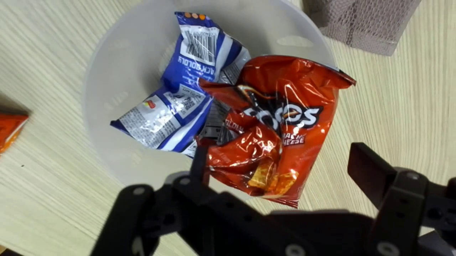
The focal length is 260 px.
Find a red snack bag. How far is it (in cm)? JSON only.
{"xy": [280, 99], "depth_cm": 18.9}
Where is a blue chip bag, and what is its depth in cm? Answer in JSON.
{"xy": [164, 123], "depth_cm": 23.4}
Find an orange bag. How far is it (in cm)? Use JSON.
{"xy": [11, 121], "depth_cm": 25.1}
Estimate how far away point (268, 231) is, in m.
0.076
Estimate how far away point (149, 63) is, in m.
0.260
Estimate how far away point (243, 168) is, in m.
0.212
